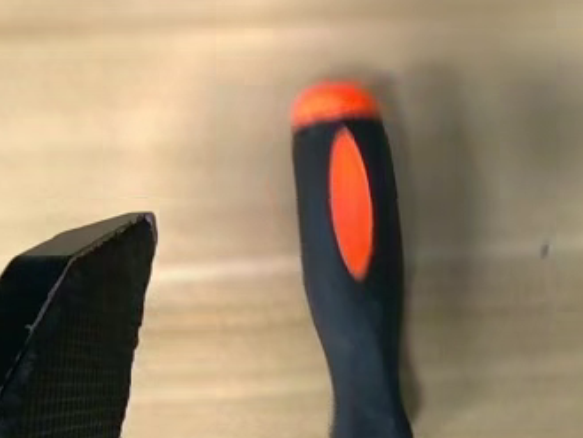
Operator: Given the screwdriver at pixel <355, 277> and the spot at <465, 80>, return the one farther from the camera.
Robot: The spot at <465, 80>.
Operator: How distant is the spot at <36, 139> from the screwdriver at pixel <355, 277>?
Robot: Approx. 0.092m.
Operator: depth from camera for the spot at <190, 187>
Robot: Approx. 0.180m.
